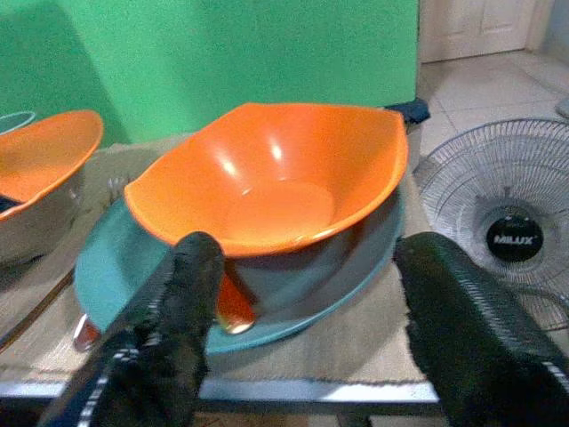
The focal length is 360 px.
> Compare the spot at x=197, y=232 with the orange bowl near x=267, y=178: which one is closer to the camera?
the spot at x=197, y=232
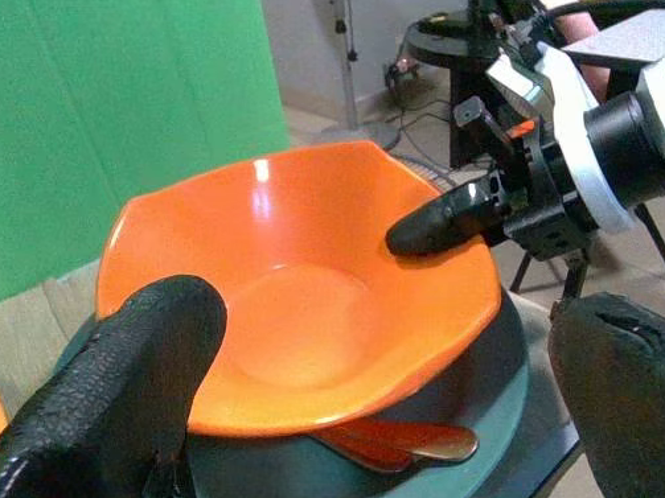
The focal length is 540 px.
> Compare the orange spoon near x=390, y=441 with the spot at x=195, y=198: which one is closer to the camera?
the orange spoon near x=390, y=441
